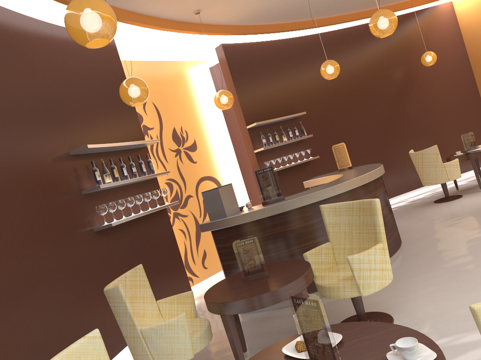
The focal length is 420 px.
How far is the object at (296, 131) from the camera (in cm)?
782.4
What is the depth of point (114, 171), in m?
4.846
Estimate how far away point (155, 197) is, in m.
5.346
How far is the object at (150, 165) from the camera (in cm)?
547.4
